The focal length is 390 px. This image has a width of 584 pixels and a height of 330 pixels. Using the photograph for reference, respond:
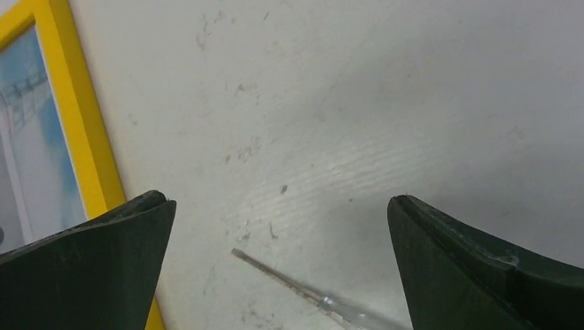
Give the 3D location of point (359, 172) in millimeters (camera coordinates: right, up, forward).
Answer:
(39, -4, 225)

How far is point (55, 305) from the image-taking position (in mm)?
74

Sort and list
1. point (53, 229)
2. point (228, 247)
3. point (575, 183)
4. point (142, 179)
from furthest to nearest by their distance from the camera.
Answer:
1. point (53, 229)
2. point (142, 179)
3. point (228, 247)
4. point (575, 183)

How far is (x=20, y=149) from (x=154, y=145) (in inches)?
5.48

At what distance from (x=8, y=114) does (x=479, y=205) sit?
37.7 cm

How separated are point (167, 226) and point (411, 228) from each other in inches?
3.45

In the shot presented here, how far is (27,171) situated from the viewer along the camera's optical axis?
0.319 metres

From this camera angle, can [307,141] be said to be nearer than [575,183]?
No

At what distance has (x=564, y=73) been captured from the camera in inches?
7.45

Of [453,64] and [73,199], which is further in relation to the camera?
[73,199]

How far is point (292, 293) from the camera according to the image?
236 millimetres

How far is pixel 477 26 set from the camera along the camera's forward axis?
8.06 inches

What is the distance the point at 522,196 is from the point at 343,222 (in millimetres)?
93

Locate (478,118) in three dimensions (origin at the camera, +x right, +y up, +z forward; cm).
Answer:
(9.8, 2.4, 20.3)

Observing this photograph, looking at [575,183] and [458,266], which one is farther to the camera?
[575,183]

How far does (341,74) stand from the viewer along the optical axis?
0.757 ft

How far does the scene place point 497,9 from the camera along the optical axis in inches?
7.92

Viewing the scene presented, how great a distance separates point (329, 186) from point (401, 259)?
10.0 cm

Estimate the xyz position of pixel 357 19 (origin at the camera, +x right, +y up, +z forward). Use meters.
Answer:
(0.039, 0.088, 0.228)

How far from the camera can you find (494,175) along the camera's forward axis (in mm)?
199

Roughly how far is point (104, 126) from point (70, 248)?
237 millimetres

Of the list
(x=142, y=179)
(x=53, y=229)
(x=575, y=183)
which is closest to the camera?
(x=575, y=183)

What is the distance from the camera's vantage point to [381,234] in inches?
8.61
